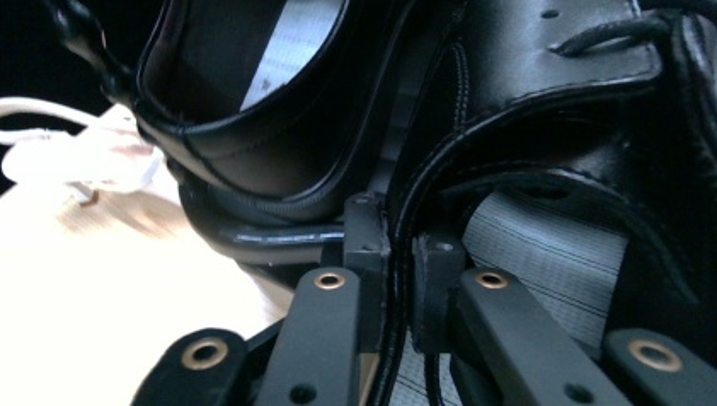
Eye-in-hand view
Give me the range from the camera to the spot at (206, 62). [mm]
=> I'd say 166 mm.
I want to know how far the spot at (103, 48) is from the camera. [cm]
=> 15.3 cm or so.
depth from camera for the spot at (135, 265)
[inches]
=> About 12.6 in from the camera.
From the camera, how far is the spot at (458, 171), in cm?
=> I'd estimate 8.7 cm.
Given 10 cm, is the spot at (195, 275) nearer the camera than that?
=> Nope.
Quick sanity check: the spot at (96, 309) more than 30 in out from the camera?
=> Nope.
